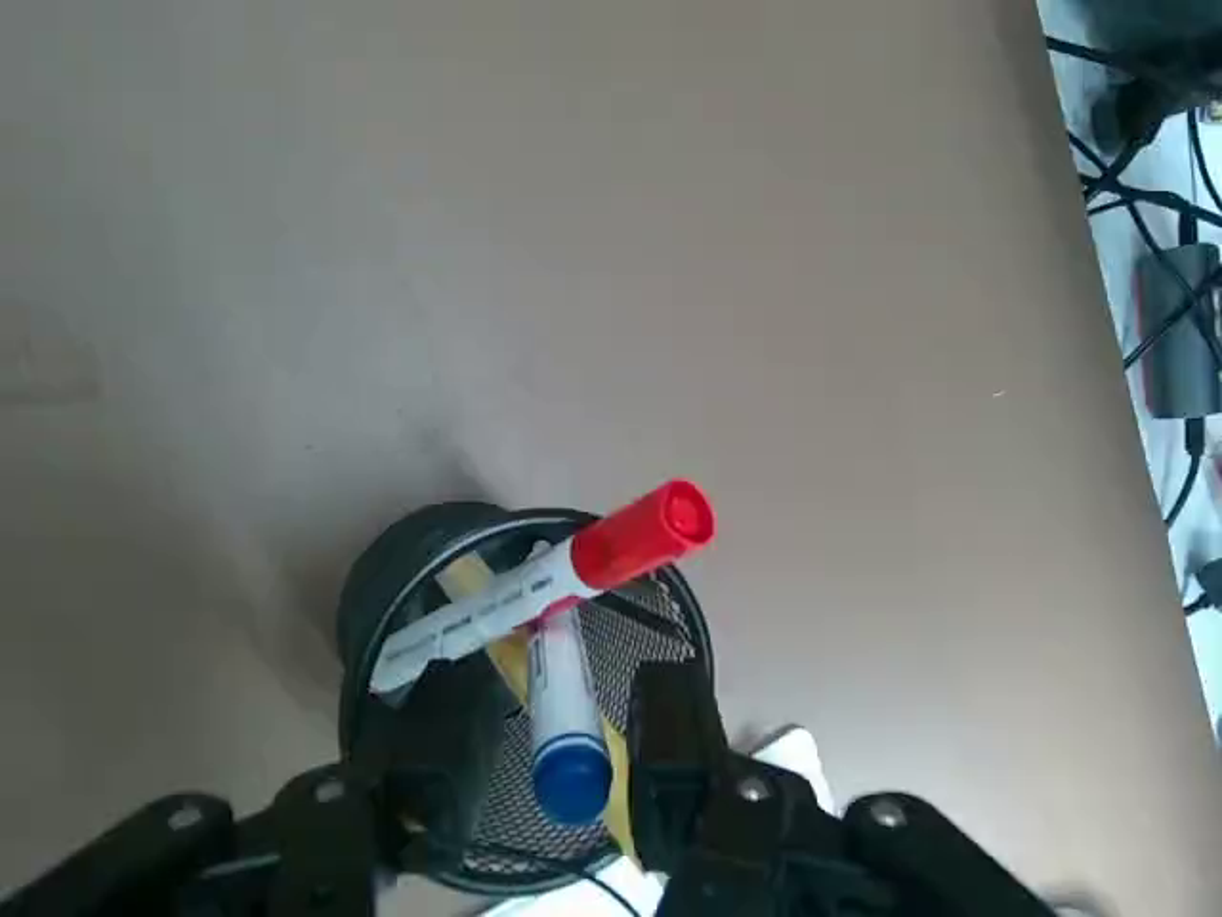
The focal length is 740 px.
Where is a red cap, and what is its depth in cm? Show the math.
Position in the image: (669, 524)
Edge pixels: (627, 507), (657, 567)
Apparent span = √((657 − 627)² + (567 − 507)²) = 67 px
Actual span ≈ 1.4 cm
Depth = focal length × actual span / apparent span = 740 × 1.4 / 67 = 15.5 cm
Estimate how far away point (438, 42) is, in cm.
25.3
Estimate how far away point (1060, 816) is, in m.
0.39
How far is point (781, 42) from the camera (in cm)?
31.1
